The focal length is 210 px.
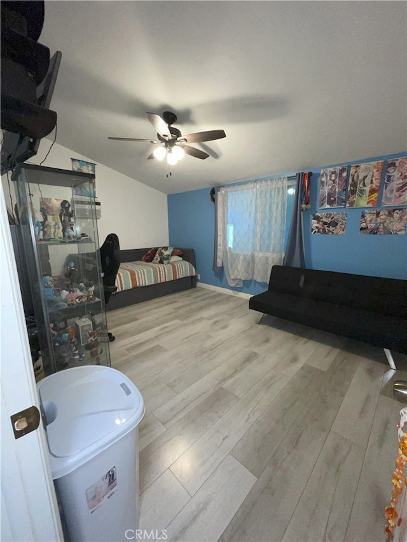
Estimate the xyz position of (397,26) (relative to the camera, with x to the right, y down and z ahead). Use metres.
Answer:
(1.14, -1.43, 1.22)

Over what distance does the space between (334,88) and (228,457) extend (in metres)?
2.76

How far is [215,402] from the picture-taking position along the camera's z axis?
5.41 feet

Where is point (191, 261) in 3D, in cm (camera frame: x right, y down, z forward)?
(-26, -21, 459)

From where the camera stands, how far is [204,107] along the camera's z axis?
81.3 inches

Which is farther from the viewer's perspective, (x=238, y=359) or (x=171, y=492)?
(x=238, y=359)

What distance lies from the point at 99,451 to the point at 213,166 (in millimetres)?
3471

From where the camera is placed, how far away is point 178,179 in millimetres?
4004

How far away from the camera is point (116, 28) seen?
1.44m

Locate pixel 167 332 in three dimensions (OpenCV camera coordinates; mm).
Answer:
(-465, 799, 2699)

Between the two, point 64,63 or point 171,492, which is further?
point 64,63

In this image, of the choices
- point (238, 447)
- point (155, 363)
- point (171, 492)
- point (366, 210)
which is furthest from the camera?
point (366, 210)

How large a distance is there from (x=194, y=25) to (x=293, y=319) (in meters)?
2.73

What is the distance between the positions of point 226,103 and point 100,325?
94.3 inches

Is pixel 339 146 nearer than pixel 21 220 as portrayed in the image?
No

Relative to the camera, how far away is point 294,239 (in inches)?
122

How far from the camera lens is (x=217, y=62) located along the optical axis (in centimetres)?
157

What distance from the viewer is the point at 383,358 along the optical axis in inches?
86.0

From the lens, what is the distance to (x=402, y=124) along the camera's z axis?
1.92 meters

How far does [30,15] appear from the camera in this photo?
2.48 feet

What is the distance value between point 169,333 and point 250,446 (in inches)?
61.4

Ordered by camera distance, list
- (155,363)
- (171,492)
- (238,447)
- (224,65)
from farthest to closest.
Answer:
(155,363), (224,65), (238,447), (171,492)

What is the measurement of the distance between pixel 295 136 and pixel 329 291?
1897 millimetres
